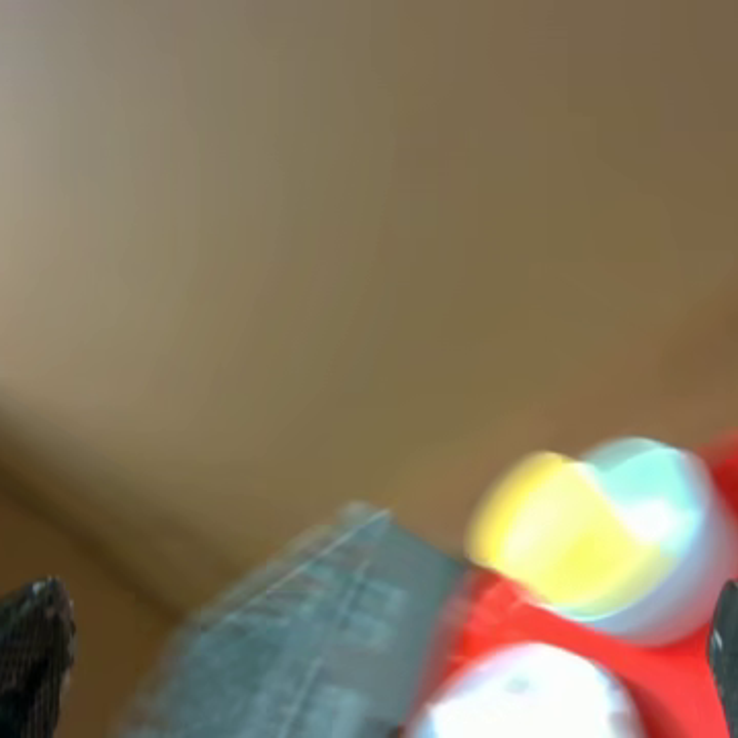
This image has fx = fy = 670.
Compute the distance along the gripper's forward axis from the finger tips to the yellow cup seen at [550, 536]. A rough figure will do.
About 21 cm.
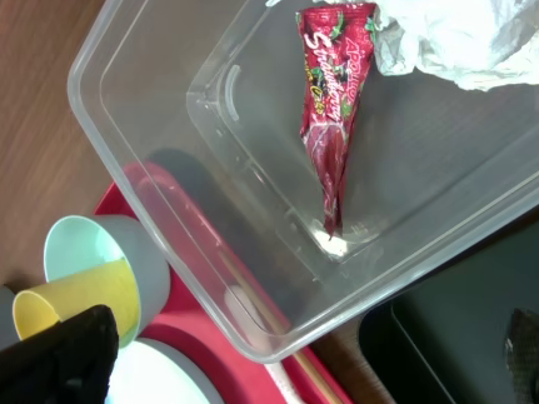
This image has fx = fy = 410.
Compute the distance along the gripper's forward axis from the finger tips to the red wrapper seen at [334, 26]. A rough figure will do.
About 17 cm.
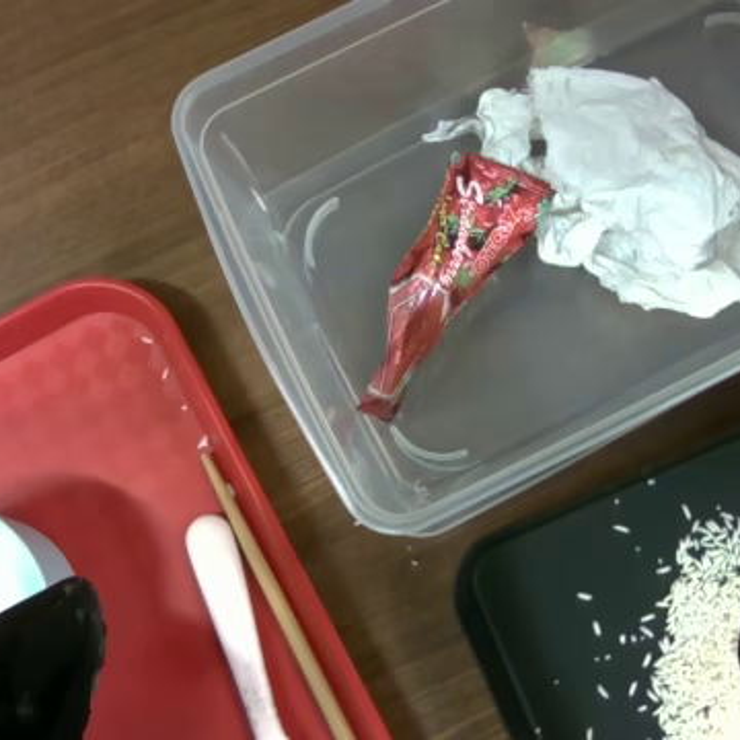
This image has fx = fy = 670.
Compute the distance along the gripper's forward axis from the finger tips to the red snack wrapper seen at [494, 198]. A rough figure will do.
About 25 cm.
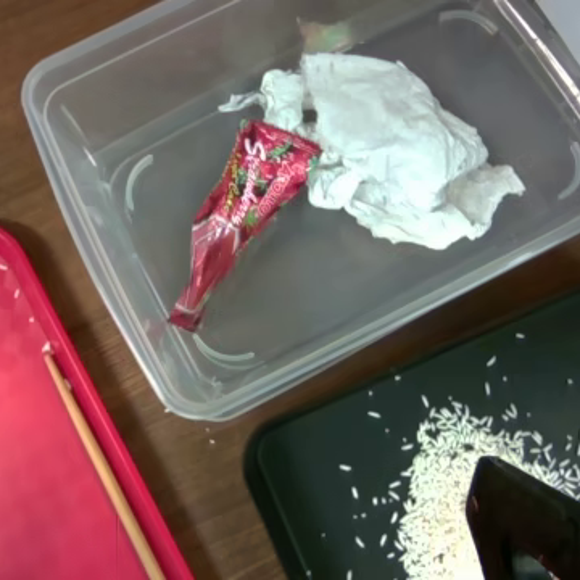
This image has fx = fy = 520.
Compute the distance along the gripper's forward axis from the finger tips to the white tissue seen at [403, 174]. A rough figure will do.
About 20 cm.
